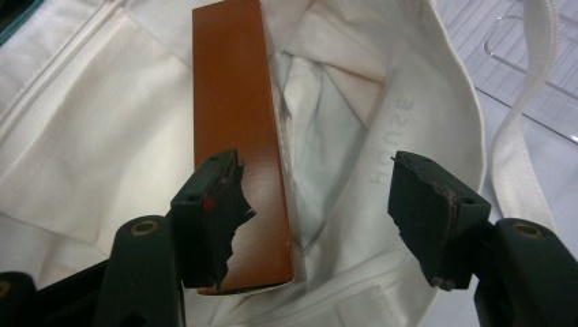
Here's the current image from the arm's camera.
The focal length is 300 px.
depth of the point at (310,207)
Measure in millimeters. Estimated at 206 millimetres.
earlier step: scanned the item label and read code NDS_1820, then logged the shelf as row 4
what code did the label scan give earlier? the label scan gave the code NDS_1820.
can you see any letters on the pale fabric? yes, there are faint letters
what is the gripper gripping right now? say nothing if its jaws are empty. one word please nothing
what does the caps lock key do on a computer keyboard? makes typed letters uppercase
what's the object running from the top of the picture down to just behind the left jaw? a long brown box
